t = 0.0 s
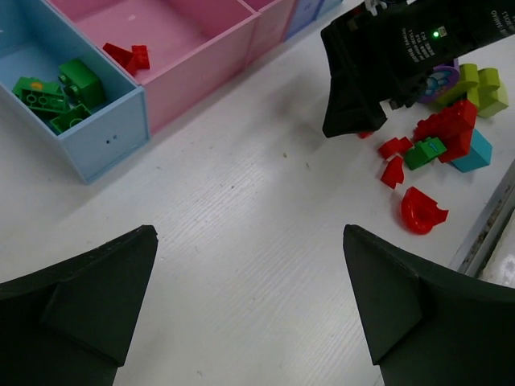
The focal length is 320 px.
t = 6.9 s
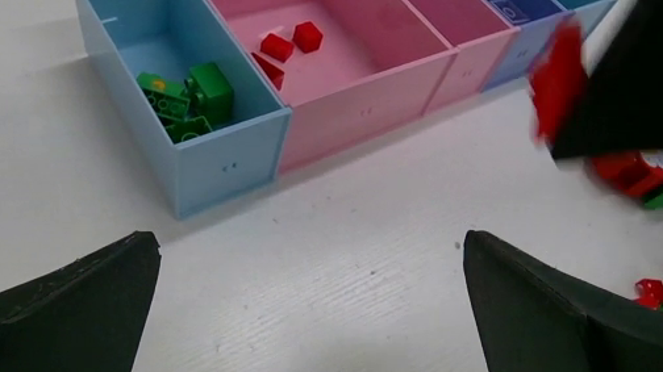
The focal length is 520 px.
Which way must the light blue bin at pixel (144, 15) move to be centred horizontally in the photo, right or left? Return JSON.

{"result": "right"}

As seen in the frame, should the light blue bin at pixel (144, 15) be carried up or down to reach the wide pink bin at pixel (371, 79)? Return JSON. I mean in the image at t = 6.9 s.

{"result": "down"}

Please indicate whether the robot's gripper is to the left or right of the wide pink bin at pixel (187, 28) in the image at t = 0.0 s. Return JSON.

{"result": "right"}

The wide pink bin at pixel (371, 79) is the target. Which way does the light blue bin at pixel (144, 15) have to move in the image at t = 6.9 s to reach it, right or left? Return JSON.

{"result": "right"}

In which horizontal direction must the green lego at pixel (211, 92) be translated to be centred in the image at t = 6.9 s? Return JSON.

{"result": "right"}

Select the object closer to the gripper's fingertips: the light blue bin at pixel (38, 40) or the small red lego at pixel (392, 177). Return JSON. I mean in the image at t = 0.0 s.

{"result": "small red lego"}

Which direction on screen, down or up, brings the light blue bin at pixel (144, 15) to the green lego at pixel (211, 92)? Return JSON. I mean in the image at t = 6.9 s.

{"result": "down"}

